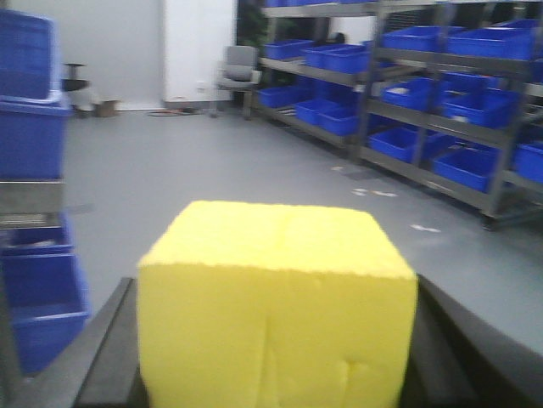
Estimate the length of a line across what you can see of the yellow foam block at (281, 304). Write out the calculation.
Physical size ≈ 5.1 cm
Opposite edges: (137, 304), (416, 304)
Apparent size = 416 - 137 = 279 px
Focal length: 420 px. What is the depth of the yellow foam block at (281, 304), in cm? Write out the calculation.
Distance = focal length × physical size / apparent size = 420 × 5.1 / 279 = 7.7 cm
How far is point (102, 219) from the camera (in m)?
2.42
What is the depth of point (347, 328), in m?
0.08
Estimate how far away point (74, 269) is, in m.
1.46
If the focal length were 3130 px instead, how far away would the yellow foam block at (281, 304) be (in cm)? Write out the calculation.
Distance = focal length × physical size / apparent size = 3130 × 5.1 / 279 = 57.2 cm
